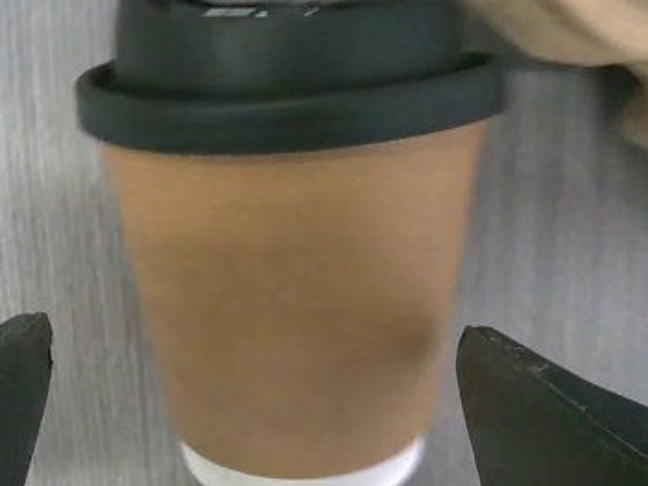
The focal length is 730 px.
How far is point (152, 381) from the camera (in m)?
0.208
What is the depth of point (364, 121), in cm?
11.5
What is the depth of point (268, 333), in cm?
13.5
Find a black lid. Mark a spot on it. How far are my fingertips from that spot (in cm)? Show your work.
Where the fingertips would meet: at (249, 341), depth ≈ 14.9 cm
Black lid: at (205, 78), depth ≈ 11.9 cm
Forward = object depth − fingertip depth = 11.9 − 14.9 = -3.0 cm
Right of the fingertips ≈ -0.7 cm
Down from the fingertips ≈ -4.7 cm
Straight-line distance = √(forward² + right² + down²) = √((-3.0)² + (-0.7)² + (-4.7)²) = 5.6 cm
